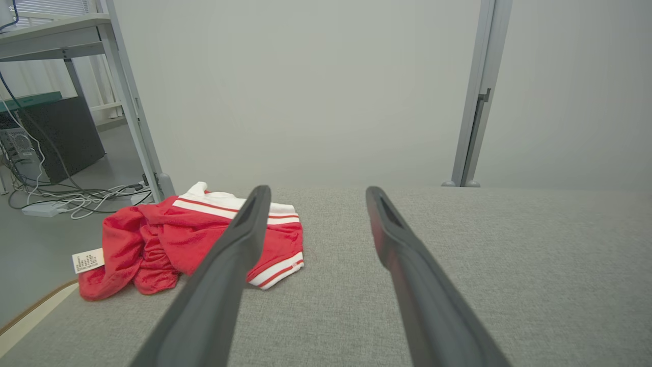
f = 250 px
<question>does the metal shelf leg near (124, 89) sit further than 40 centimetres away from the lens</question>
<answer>Yes</answer>
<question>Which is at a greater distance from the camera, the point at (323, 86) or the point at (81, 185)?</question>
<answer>point at (81, 185)</answer>
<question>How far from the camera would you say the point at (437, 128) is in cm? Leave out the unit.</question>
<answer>66.8</answer>
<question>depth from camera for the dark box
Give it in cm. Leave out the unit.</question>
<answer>133.8</answer>
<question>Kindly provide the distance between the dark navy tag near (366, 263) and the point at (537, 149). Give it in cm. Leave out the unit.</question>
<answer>Dark navy tag not found</answer>
